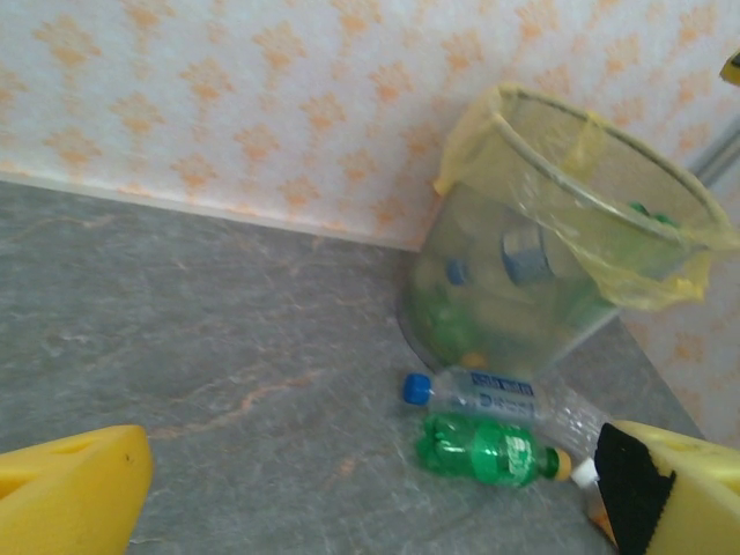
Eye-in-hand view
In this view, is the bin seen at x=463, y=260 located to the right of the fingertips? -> Yes.
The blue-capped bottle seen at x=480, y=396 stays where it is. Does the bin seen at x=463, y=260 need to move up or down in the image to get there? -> down
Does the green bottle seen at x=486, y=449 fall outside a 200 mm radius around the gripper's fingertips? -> Yes.
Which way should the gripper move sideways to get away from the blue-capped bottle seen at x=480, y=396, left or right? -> left
